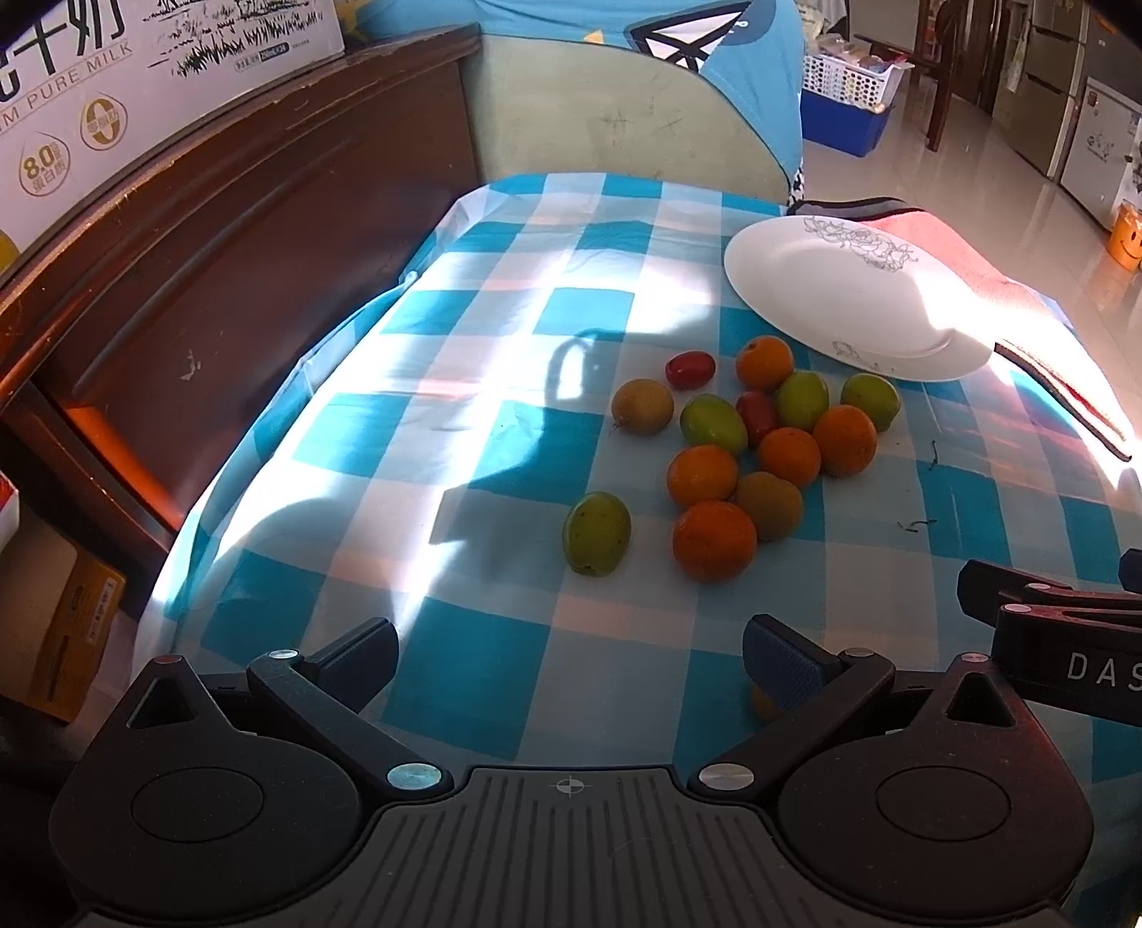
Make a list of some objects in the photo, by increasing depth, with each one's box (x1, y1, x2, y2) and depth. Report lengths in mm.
orange fruit: [672, 501, 757, 582], 199 mm
green fruit: [562, 492, 631, 577], 208 mm
orange fruit: [667, 445, 738, 509], 217 mm
orange fruit: [813, 405, 877, 478], 221 mm
orange fruit: [757, 427, 822, 489], 222 mm
green fruit: [679, 394, 748, 457], 236 mm
green fruit: [840, 373, 901, 433], 238 mm
green fruit: [776, 371, 829, 432], 240 mm
red date fruit: [735, 391, 779, 448], 246 mm
orange fruit: [735, 336, 794, 391], 257 mm
blue cloth: [135, 174, 1142, 925], 261 mm
red date fruit: [665, 350, 716, 390], 270 mm
white plate: [724, 216, 994, 382], 320 mm
white plastic basket: [802, 54, 913, 111], 1157 mm
blue plastic bin: [800, 91, 891, 157], 1272 mm

